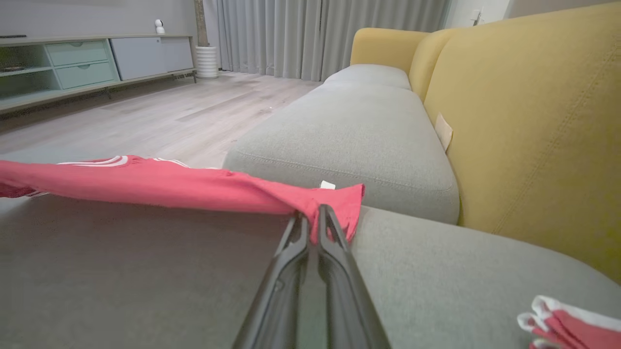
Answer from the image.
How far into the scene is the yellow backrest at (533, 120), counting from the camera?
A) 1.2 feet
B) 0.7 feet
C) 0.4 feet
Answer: A
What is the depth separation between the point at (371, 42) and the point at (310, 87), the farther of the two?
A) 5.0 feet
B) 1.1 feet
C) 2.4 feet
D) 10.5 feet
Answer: C
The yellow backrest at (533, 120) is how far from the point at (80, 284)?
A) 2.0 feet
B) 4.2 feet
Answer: A
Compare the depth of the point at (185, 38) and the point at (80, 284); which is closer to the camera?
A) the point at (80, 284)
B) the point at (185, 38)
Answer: A
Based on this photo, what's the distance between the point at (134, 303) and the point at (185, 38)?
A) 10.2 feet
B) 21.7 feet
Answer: A
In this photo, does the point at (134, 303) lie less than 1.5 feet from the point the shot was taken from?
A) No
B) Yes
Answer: B
